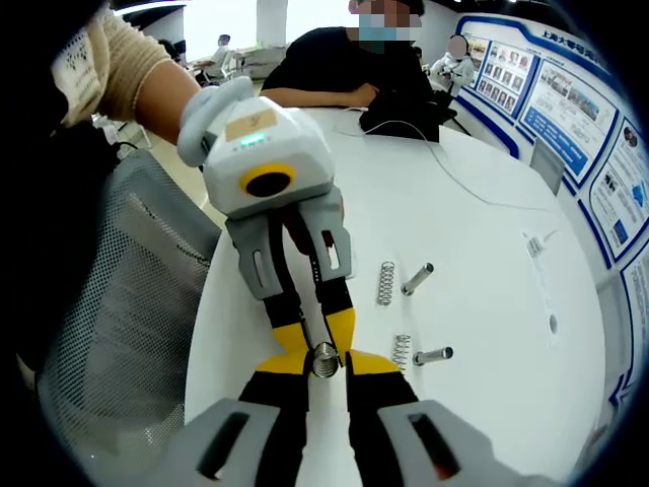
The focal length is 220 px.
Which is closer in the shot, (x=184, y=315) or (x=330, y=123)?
(x=184, y=315)

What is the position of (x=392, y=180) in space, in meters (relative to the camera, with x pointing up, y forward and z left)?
(0.126, 0.358, -0.116)

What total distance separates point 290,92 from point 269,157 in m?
0.61

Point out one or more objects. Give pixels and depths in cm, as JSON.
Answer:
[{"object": "spare spring", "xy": [403, 350], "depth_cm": 20.4}]

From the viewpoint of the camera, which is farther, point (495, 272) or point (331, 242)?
point (495, 272)

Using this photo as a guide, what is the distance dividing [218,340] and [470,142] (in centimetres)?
85.0

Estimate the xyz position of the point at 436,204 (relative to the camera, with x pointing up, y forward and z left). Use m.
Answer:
(0.081, 0.336, -0.190)

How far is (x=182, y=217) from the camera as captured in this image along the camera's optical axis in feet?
0.71

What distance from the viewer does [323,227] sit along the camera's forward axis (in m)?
0.14

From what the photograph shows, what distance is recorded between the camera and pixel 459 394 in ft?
0.57

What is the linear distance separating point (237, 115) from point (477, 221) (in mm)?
404

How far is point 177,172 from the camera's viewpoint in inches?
60.24

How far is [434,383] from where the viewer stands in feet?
0.60

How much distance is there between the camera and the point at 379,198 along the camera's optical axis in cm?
32.7

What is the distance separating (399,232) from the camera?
0.958ft

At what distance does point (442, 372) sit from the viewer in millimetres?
190

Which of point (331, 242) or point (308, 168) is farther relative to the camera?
point (331, 242)

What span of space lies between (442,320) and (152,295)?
34.1cm
